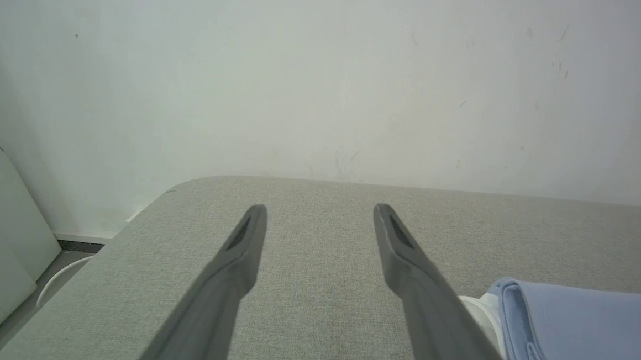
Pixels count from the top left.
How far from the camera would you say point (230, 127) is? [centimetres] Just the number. 60.6
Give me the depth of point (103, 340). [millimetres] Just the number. 212
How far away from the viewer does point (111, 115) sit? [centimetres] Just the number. 60.8
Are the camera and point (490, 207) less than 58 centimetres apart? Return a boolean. True
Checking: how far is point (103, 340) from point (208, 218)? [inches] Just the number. 6.2
